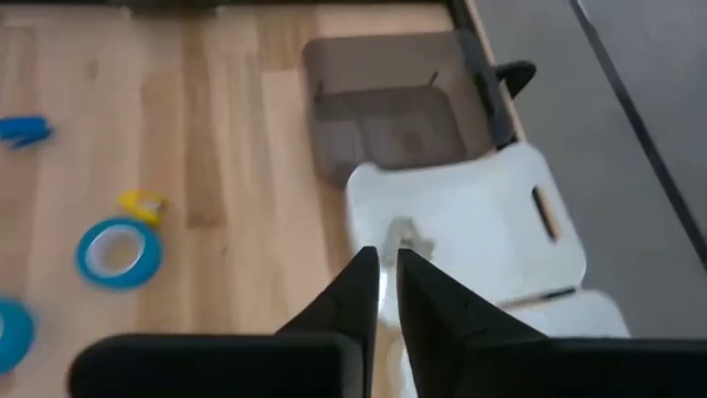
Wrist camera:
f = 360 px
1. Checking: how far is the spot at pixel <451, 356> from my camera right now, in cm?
6.1 centimeters
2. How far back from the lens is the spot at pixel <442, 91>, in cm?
44.9 centimeters
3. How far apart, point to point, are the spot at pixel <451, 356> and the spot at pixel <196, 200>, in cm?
34.5 centimeters
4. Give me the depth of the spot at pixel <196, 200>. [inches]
14.1 inches
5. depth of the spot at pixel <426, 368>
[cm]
7.4 centimeters
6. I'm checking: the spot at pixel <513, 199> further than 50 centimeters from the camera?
no
